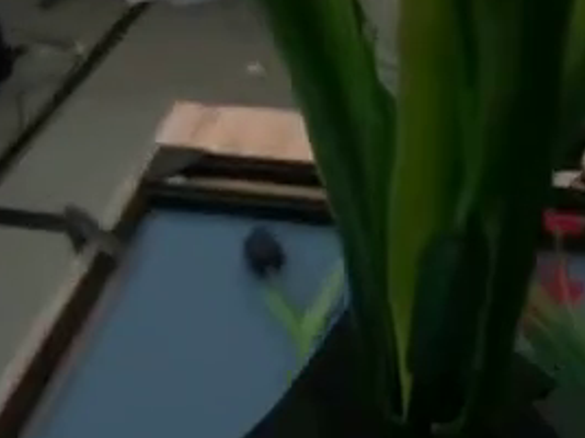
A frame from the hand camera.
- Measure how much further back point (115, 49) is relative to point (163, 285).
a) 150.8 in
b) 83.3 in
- b
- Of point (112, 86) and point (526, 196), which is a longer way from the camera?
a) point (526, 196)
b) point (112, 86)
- b
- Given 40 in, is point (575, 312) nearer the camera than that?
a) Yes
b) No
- a
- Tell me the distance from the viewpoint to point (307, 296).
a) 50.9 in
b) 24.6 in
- b
